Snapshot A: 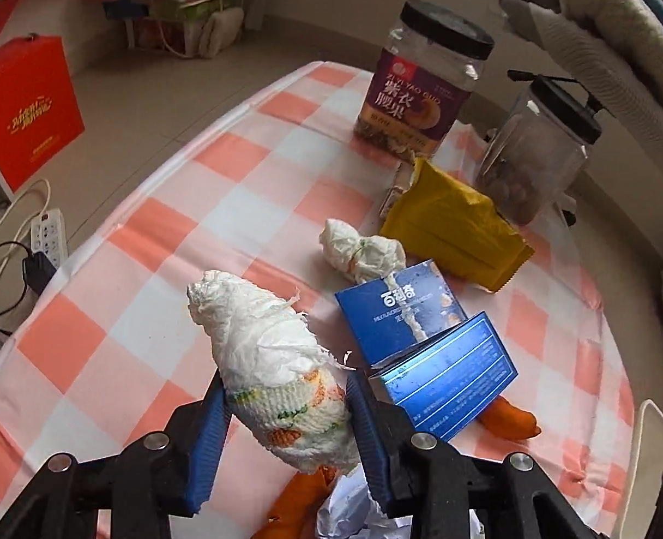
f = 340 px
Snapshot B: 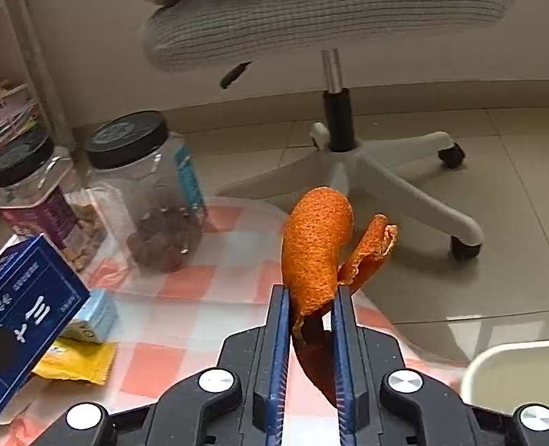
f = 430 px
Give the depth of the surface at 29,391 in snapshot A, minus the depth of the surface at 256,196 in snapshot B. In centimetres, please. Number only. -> -74.2
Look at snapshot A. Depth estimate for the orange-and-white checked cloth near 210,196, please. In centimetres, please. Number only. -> 27.1
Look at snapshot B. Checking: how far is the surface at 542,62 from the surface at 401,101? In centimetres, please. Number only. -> 46.7
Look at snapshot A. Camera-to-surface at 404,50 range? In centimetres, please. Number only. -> 25.6
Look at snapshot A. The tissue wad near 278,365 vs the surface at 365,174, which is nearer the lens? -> tissue wad near 278,365
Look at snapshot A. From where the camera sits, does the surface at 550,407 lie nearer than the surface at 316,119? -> Yes.
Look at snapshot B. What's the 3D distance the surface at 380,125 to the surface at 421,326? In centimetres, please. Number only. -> 69.7
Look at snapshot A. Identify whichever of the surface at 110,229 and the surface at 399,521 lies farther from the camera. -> surface at 110,229
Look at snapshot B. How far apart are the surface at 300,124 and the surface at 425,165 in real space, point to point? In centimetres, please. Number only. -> 44.3
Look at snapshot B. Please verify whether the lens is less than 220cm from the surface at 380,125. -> Yes.
